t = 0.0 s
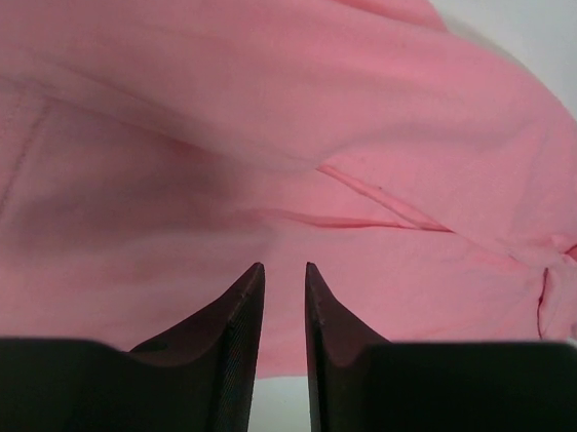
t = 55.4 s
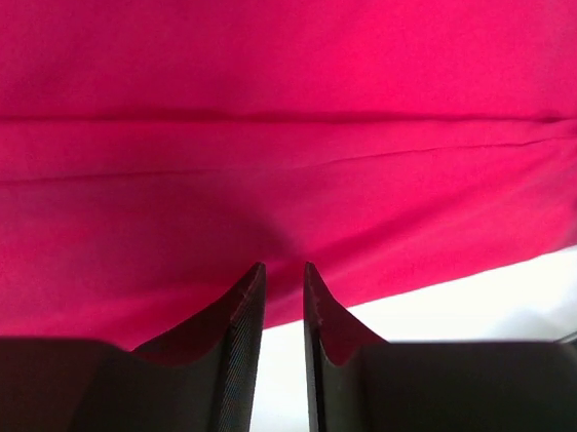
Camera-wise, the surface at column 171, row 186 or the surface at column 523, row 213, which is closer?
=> The surface at column 171, row 186.
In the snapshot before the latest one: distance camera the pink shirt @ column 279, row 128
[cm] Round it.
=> 15 centimeters.
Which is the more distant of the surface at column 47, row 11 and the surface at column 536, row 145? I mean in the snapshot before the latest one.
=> The surface at column 536, row 145.
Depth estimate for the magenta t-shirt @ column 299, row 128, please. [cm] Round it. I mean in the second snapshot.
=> 13 centimeters.
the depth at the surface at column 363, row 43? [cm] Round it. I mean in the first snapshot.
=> 15 centimeters.
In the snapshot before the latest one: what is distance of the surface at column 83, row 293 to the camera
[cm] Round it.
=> 15 centimeters.
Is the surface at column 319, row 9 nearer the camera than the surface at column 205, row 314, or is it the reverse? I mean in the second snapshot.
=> The surface at column 205, row 314.
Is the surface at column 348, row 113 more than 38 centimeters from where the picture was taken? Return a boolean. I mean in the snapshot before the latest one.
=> False
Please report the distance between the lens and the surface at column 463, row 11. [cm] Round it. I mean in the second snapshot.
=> 14 centimeters.
